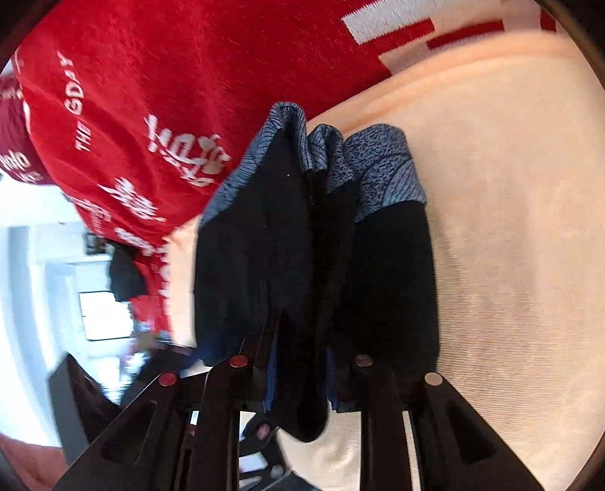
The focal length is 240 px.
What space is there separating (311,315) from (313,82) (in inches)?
7.16

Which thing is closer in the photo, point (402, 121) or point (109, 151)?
point (402, 121)

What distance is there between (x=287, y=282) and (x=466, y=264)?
4.22 inches

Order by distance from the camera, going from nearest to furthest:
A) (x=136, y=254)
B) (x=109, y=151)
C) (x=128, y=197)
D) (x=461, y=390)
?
(x=461, y=390) < (x=109, y=151) < (x=128, y=197) < (x=136, y=254)

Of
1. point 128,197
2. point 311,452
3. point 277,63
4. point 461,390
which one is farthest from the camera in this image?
point 128,197

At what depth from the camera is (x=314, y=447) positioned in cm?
18.8

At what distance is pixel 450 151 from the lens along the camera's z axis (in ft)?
0.41

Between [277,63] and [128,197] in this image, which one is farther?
[128,197]

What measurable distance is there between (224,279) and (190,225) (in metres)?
0.40

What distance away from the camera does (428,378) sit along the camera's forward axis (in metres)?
0.06

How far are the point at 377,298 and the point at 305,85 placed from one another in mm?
177

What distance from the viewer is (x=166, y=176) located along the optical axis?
0.36 metres

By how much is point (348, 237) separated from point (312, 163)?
0.151 feet

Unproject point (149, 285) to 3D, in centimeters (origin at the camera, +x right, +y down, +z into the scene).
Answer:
(-97.6, 24.8, 125.5)

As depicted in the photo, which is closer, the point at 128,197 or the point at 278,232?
the point at 278,232

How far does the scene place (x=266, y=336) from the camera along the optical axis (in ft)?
0.29

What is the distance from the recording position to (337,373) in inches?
2.74

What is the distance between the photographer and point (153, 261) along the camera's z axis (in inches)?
45.68

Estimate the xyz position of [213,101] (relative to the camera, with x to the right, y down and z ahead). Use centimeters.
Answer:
(-8.3, -13.8, 18.0)

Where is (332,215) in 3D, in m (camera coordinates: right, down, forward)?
(0.015, -0.016, 0.119)

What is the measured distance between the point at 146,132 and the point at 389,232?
0.34 metres

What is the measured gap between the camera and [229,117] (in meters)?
0.20

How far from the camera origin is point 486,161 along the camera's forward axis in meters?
0.10
